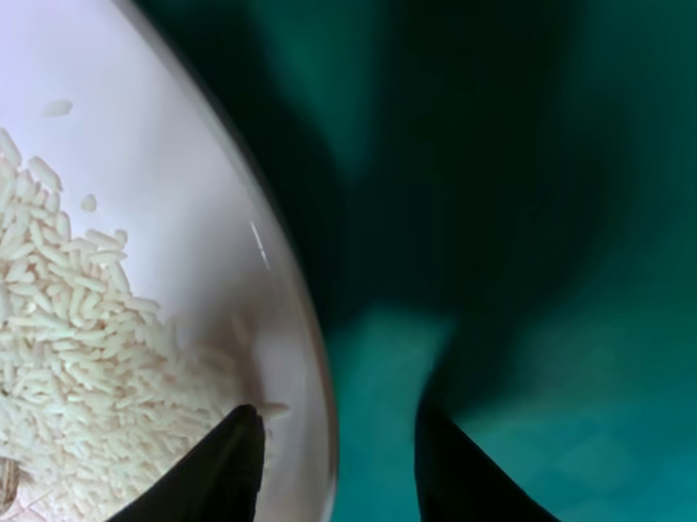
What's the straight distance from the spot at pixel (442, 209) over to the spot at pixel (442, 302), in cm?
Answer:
About 1.7 cm
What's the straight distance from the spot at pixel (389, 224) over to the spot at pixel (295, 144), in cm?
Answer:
About 2.0 cm
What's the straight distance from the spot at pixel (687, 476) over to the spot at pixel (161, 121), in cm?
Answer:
About 11.4 cm
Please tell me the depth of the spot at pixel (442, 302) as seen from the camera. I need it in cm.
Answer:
About 8.4 cm
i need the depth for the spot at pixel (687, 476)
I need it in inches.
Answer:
About 3.5 in
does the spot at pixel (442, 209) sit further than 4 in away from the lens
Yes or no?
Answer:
No
